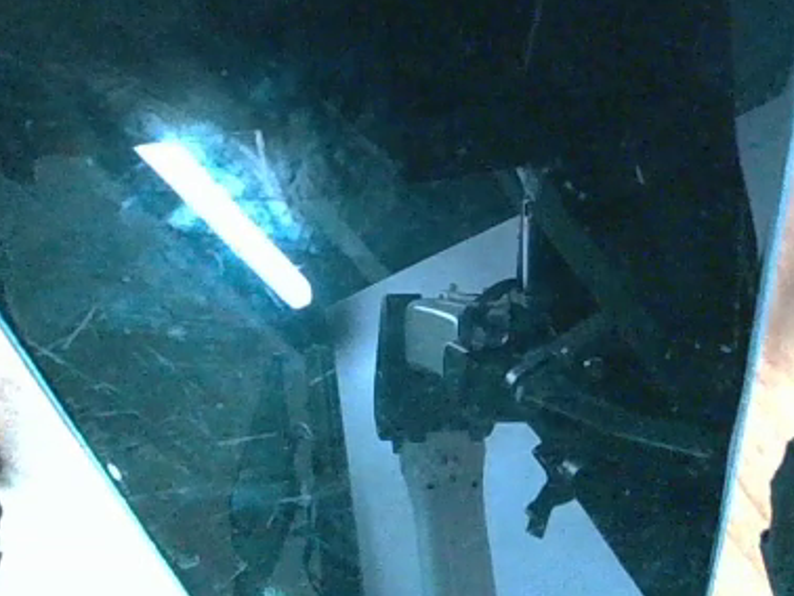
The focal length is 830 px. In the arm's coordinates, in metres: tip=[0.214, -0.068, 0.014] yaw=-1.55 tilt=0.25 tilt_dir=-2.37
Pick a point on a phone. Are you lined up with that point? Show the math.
Phone: at (353, 168)
Spot straight below the gripper: (378, 487)
Offset right in the image ≈ -0.002 m
Offset up in the image ≈ 0.046 m
Image right, in the arm's axes = (cos(yaw), sin(yaw)) = (cos(-1.55), sin(-1.55)) = (0.021, -1.000)
Image up, in the arm's axes = (-sin(yaw), cos(yaw)) = (1.000, 0.021)
Move = offset right × image right + offset up × image up = -0.002 × (0.021, -1.000) + 0.046 × (1.000, 0.021) = (0.046, 0.003) m
Goal = tip + move = (0.214, -0.068) + (0.046, 0.003) = (0.260, -0.065) m
Length of the move = √(0.046² + 0.003²) = 0.046 m
Lined up (within 0.02 m)? 0.046 ≥ 0.02, so no
